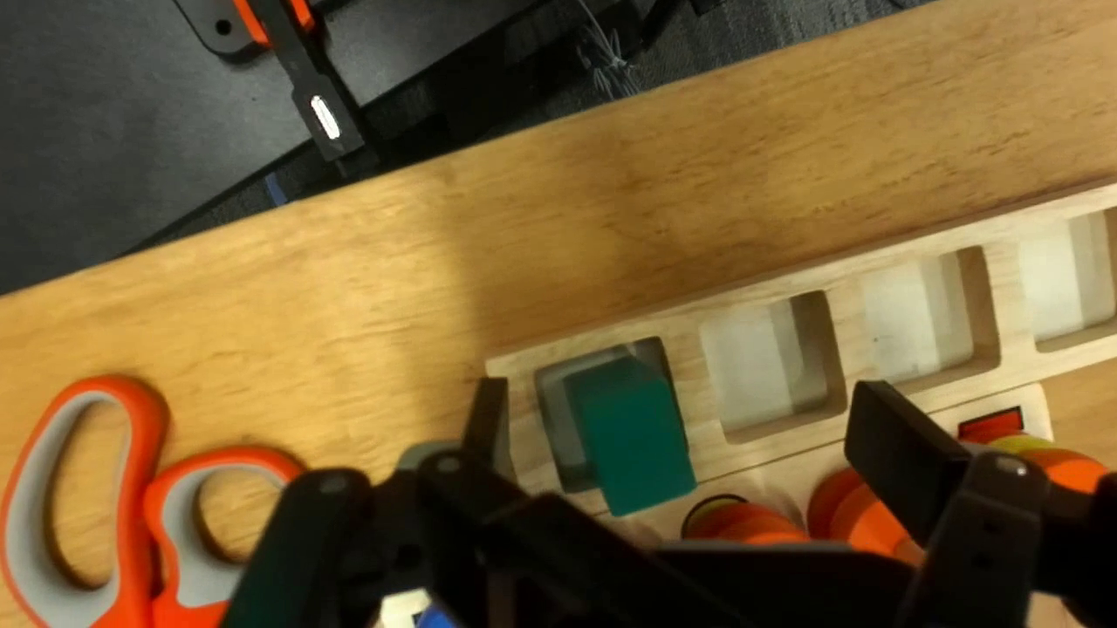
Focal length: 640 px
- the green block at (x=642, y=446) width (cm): 2.5
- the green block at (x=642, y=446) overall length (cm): 4.0
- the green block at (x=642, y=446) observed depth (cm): 16.2
